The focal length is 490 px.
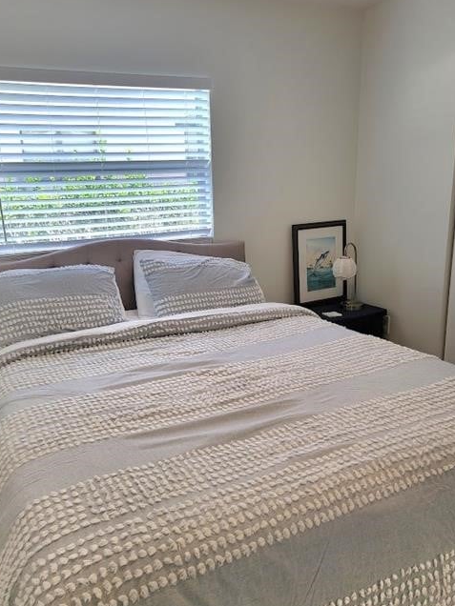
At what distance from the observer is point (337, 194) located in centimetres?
347

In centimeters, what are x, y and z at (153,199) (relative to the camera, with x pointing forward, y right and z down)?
(291, -44, -61)

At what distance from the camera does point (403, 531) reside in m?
1.12

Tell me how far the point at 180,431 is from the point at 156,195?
1859 mm

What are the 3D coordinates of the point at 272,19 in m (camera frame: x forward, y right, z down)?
(3.01, 0.26, -1.69)

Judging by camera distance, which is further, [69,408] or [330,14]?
[330,14]

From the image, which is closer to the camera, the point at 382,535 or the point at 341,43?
the point at 382,535

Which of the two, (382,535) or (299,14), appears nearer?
(382,535)

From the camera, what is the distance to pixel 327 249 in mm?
3476

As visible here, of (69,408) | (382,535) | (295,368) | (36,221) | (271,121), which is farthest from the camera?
(271,121)

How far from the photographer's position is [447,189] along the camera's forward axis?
2878 mm

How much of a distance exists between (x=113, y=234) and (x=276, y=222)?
1082 millimetres

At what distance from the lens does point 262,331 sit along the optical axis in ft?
7.57

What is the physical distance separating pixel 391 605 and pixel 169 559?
545 millimetres

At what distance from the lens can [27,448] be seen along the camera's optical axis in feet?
4.16

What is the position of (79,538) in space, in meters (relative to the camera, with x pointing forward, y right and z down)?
(0.94, -0.29, 0.46)

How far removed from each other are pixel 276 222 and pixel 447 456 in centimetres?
223

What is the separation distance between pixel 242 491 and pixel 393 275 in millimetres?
2552

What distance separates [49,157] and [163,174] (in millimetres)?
648

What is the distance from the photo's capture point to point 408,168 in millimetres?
3107

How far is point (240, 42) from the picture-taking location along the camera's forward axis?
2.96 metres

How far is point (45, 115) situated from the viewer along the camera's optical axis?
8.40ft

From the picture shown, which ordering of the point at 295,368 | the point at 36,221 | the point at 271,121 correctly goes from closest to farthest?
1. the point at 295,368
2. the point at 36,221
3. the point at 271,121
